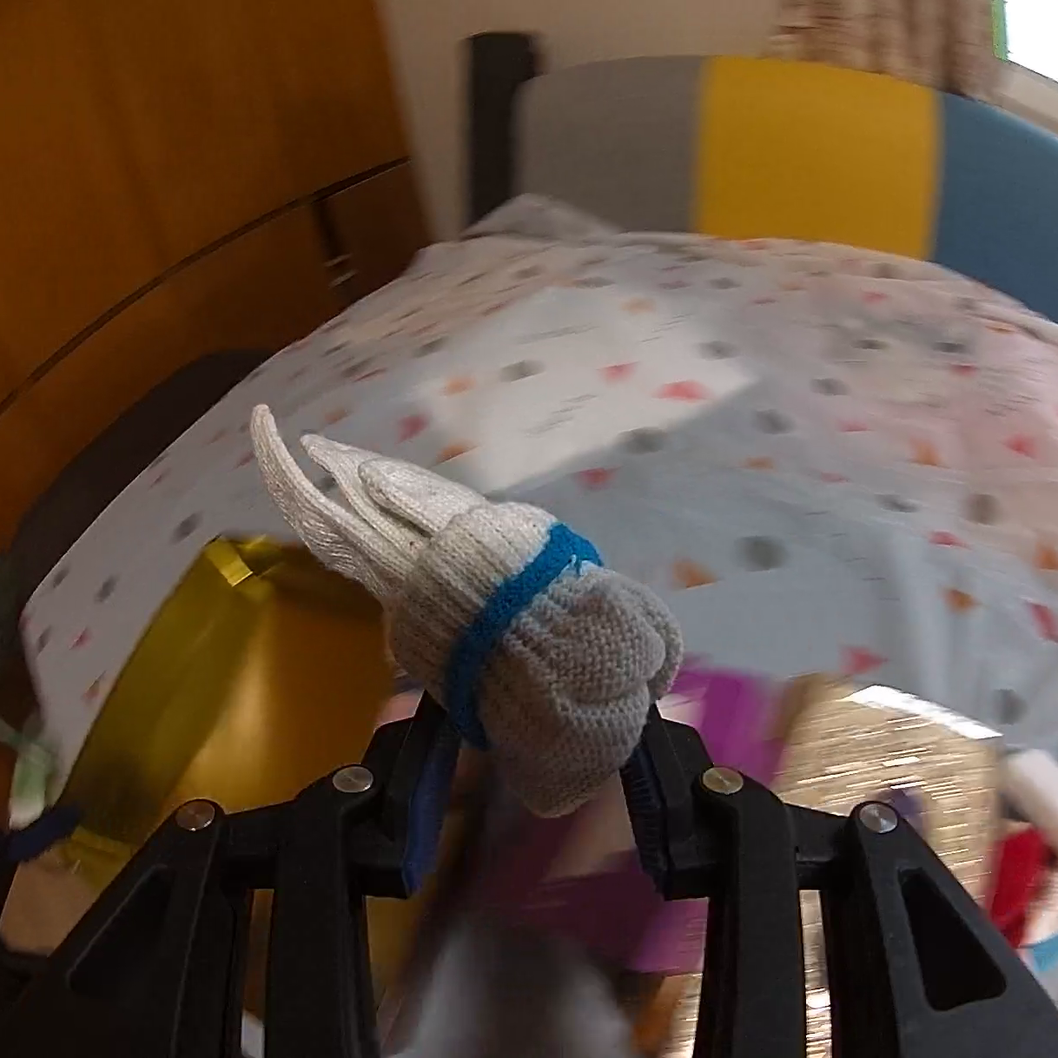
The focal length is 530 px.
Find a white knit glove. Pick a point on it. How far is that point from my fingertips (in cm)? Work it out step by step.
Where the fingertips would meet: at (539, 682), depth ≈ 12.9 cm
White knit glove: at (545, 656), depth ≈ 8.6 cm
Forward = object depth − fingertip depth = 8.6 − 12.9 = -4.3 cm
Right of the fingertips ≈ 0.1 cm
Down from the fingertips ≈ -1.7 cm
Straight-line distance = √(forward² + right² + down²) = √((-4.3)² + 0.1² + (-1.7)²) = 4.6 cm
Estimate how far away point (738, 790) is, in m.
0.079
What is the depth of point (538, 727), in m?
0.085
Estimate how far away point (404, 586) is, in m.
0.096
